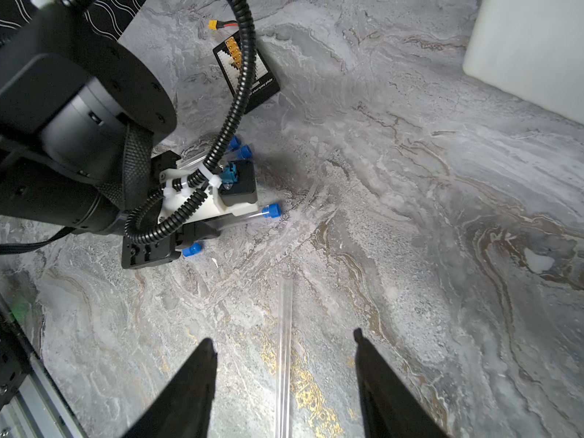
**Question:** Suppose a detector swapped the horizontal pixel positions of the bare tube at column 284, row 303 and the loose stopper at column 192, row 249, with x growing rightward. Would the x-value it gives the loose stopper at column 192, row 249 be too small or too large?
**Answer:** too large

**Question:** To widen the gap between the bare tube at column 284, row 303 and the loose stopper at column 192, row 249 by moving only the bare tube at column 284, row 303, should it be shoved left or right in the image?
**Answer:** right

